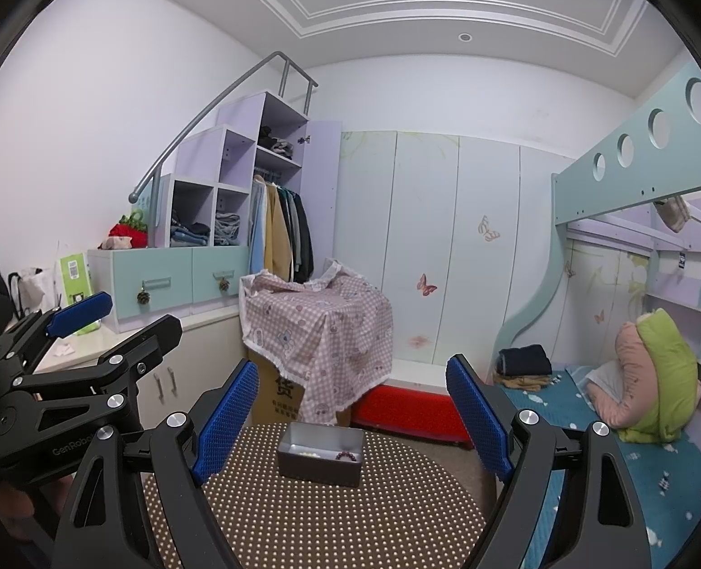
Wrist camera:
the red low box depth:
1.41 m
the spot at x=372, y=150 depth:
1.70 m
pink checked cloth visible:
yes
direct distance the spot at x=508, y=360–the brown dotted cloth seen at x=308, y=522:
1.38 m
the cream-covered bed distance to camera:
not found
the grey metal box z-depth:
0.40 m
